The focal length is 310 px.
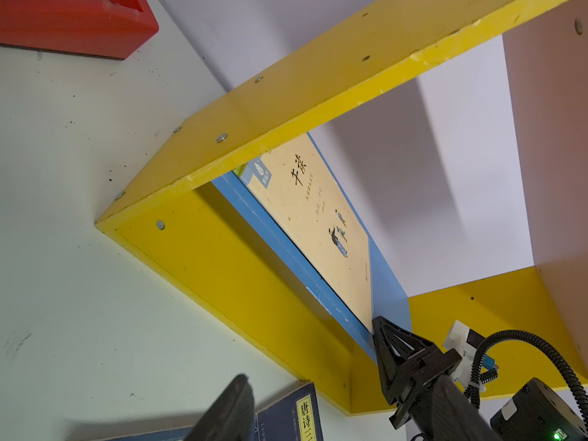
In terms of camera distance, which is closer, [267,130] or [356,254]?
[267,130]

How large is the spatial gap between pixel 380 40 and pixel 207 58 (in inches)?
16.36

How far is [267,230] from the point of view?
279 millimetres

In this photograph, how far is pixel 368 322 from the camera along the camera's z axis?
38.7 cm

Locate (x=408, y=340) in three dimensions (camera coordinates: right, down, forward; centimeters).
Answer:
(14.8, 14.3, 37.5)

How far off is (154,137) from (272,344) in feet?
0.96

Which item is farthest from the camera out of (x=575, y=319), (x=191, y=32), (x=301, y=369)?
(x=191, y=32)

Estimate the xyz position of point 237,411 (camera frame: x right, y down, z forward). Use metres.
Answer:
(-0.014, 0.047, 0.085)

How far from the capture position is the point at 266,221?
0.912ft

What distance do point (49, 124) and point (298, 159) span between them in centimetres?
22.2

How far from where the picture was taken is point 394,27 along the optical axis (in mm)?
215

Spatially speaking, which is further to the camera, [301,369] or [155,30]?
[301,369]

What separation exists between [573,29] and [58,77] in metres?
0.42

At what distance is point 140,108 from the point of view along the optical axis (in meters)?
0.39

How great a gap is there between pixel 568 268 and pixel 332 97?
1.140 feet

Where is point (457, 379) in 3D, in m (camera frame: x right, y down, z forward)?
(0.194, 0.176, 0.337)

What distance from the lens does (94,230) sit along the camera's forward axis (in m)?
0.31

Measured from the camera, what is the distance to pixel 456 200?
66.6 cm

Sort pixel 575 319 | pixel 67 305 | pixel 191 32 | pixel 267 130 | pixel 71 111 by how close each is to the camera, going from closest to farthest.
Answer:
1. pixel 267 130
2. pixel 67 305
3. pixel 71 111
4. pixel 575 319
5. pixel 191 32

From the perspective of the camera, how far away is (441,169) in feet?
2.03

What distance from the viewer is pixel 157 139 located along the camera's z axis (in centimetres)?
39.9

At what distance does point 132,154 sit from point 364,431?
607 millimetres
